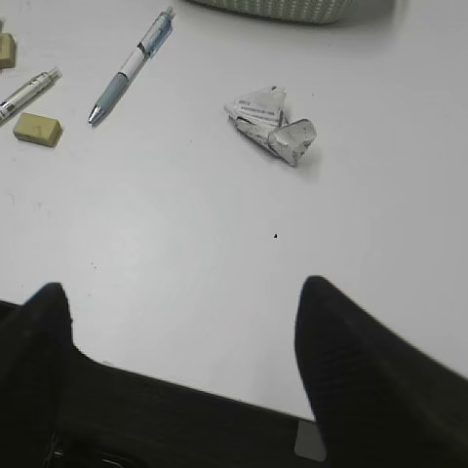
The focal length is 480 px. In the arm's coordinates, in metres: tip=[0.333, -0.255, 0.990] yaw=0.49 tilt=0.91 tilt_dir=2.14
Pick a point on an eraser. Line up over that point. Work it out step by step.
Eraser: pixel (34, 129)
Where the gripper would land: (221, 444)
Error right in the picture ≈ -0.134 m
Error up in the picture ≈ 0.211 m
Picture right, in the arm's axes = (cos(yaw), sin(yaw)) = (cos(0.49), sin(0.49)) = (0.882, 0.471)
Picture up, in the arm's axes = (-sin(yaw), cos(yaw)) = (-0.471, 0.882)
Move = error right × picture right + error up × picture up = -0.134 × (0.882, 0.471) + 0.211 × (-0.471, 0.882) = (-0.218, 0.123) m
Target = tip + move = (0.333, -0.255) + (-0.218, 0.123) = (0.115, -0.132) m
Length of the move = √((-0.218)² + 0.123²) = 0.250 m
Lined up already (within 0.02 m)? 0.250 ≥ 0.02, so no
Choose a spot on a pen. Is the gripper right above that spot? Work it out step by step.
Pen: pixel (38, 83)
Where the gripper would land: (221, 444)
Error right in the picture ≈ -0.138 m
Error up in the picture ≈ 0.262 m
Picture right, in the arm's axes = (cos(yaw), sin(yaw)) = (cos(0.49), sin(0.49)) = (0.882, 0.471)
Picture up, in the arm's axes = (-sin(yaw), cos(yaw)) = (-0.471, 0.882)
Move = error right × picture right + error up × picture up = -0.138 × (0.882, 0.471) + 0.262 × (-0.471, 0.882) = (-0.245, 0.166) m
Target = tip + move = (0.333, -0.255) + (-0.245, 0.166) = (0.088, -0.089) m
Length of the move = √((-0.245)² + 0.166²) = 0.296 m
Lined up (within 0.02 m)? 0.296 ≥ 0.02, so no
